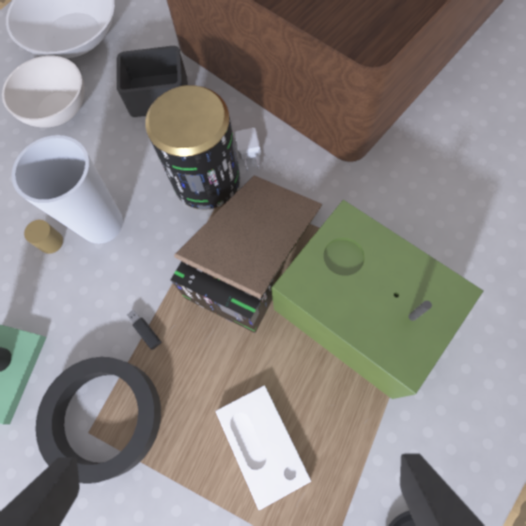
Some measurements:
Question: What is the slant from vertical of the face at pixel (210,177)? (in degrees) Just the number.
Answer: 0

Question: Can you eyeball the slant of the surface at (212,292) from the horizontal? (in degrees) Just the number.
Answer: 0

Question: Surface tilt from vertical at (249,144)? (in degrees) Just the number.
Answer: 88

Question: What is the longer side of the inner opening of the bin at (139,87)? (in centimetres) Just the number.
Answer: 6.4

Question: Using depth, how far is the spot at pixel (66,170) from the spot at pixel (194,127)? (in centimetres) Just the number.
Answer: 13.8

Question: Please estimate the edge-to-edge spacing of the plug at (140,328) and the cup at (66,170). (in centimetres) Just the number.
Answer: 8.4

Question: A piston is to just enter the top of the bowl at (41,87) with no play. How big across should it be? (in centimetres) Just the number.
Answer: 8.6

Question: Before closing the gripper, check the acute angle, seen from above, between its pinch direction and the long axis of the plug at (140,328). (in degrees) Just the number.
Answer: 50

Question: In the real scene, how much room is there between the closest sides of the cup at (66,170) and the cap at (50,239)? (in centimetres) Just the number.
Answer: 1.7

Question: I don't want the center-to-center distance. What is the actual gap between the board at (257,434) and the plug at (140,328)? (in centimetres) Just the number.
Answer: 8.5

